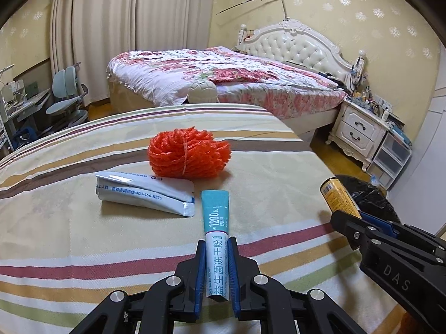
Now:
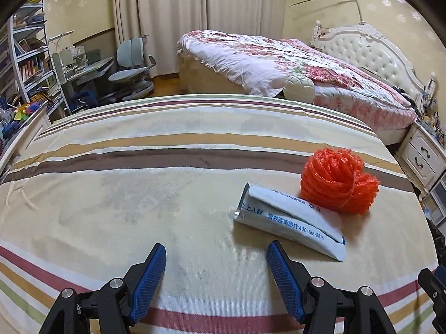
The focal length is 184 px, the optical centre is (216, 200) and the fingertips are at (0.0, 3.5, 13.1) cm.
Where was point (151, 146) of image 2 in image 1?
[63, 165]
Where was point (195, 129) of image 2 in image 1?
[93, 146]
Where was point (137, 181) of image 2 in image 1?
[51, 191]
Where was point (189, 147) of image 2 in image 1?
[86, 160]
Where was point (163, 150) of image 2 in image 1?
[69, 166]
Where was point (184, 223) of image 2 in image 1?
[75, 210]
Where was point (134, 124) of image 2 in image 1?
[54, 152]
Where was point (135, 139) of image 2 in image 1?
[54, 163]
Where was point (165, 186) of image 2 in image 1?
[67, 190]
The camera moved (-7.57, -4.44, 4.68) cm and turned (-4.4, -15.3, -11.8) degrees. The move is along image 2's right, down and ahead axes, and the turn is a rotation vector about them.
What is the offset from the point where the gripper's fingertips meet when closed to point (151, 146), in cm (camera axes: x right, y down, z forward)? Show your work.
In image 1: (63, 165)
Lens distortion: too large to triangulate
Depth ~ 18.9 cm
Right of the camera ~ -7.2 cm
Down from the camera ~ -6.0 cm
Offset = (right, down, depth) - fingertips = (-7.2, -6.0, 18.9) - (0.0, 3.5, 13.1) = (-7.2, -9.5, 5.8) cm
Would the fingertips close on that exact spot? no
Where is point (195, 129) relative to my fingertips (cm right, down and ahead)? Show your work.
In image 1: (93, 146)
Lens distortion: too large to triangulate
Depth ~ 20.7 cm
Right of the camera ~ -2.5 cm
Down from the camera ~ -8.4 cm
Offset = (right, down, depth) - fingertips = (-2.5, -8.4, 20.7) - (0.0, 3.5, 13.1) = (-2.5, -11.9, 7.6) cm
Would the fingertips close on that exact spot? no
